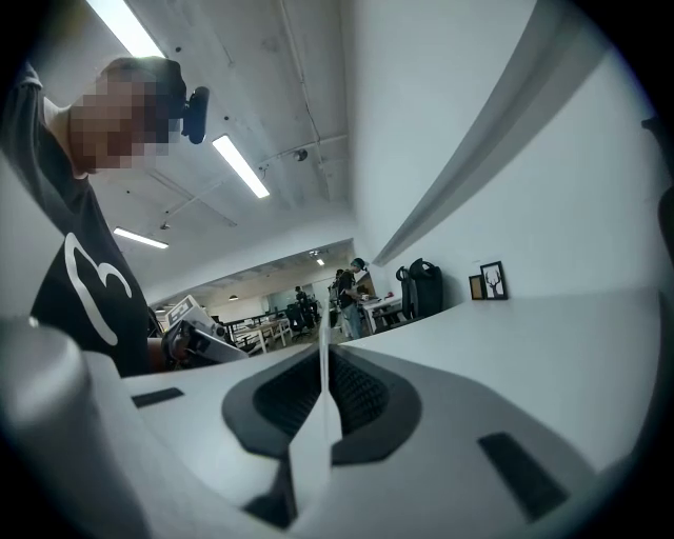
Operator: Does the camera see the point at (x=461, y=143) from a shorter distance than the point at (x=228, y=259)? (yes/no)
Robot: yes
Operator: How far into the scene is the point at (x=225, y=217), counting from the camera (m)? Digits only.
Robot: 3.14
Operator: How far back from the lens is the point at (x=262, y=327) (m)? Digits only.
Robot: 3.35
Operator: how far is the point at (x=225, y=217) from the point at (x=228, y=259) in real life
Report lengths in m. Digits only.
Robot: 0.99
